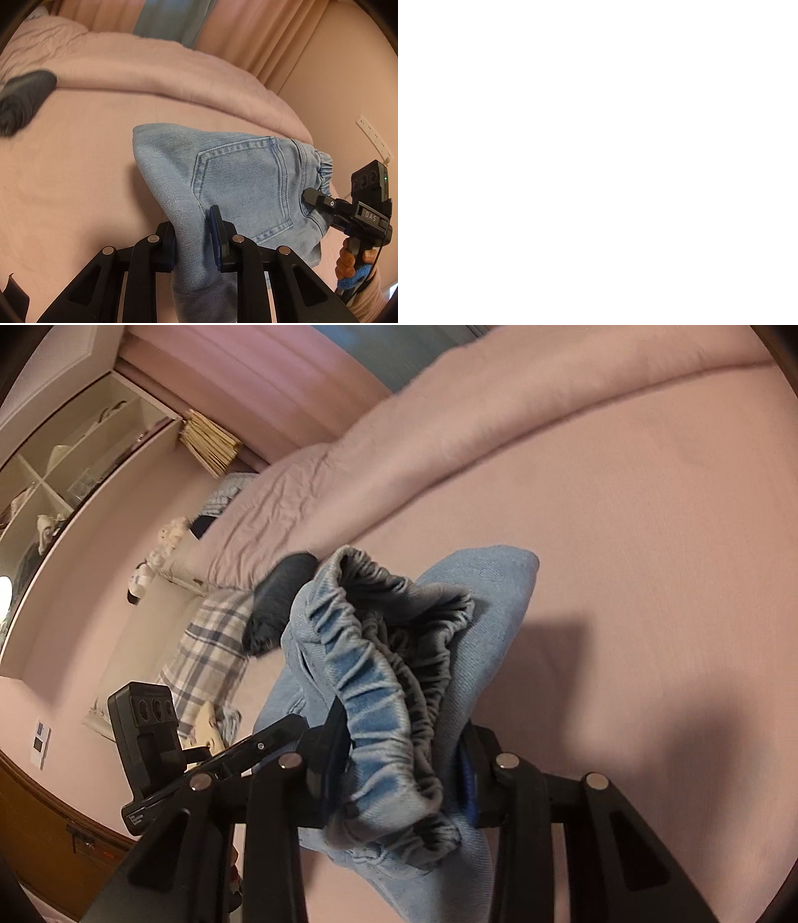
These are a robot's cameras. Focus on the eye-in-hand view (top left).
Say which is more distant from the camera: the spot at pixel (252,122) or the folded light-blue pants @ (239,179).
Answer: The spot at pixel (252,122).
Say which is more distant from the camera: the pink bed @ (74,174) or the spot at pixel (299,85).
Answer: The spot at pixel (299,85).
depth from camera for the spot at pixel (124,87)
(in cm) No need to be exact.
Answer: 34cm.
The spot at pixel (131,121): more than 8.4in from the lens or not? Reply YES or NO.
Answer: YES.
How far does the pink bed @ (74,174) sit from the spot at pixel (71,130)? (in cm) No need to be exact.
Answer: 11cm.
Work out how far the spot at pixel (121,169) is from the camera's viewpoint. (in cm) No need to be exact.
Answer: 22cm.
